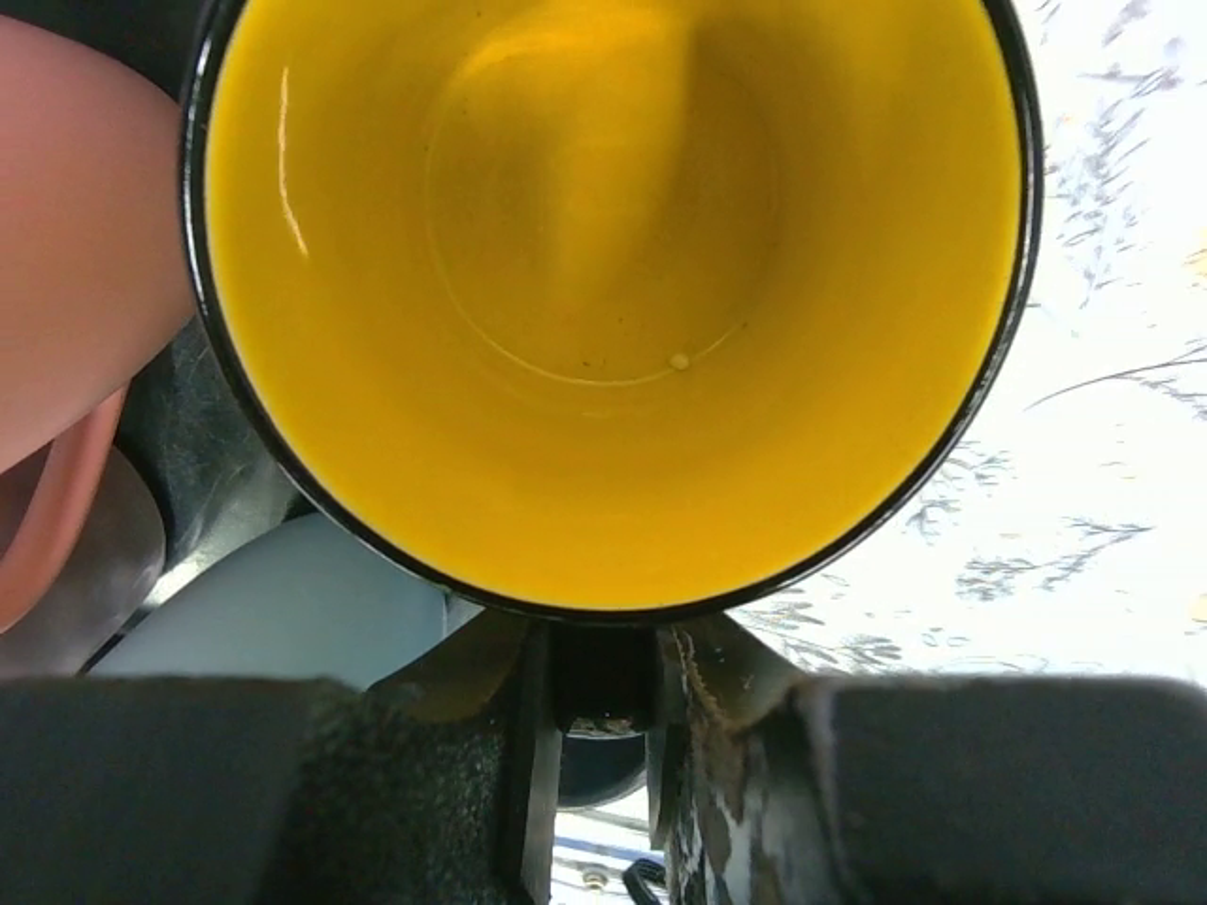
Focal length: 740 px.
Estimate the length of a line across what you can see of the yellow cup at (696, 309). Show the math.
Actual size ~ 8.8 cm
Edges: (202, 309), (1021, 309)
Apparent size = 1021 - 202 = 819 px
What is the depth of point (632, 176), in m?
0.147
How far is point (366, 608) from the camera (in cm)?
18.1
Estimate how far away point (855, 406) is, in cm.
9.7
